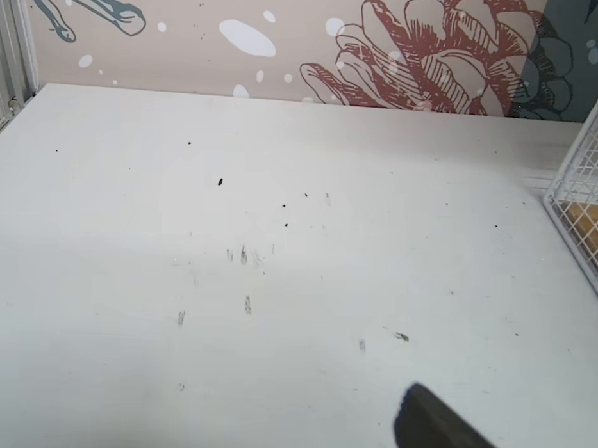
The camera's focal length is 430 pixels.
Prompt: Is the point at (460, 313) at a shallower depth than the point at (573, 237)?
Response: Yes.

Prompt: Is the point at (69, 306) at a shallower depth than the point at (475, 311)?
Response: Yes.

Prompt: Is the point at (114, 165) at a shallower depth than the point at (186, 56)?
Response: Yes.

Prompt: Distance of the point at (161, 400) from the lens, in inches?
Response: 8.4 inches.

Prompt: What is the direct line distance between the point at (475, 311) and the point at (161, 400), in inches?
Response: 7.3 inches.

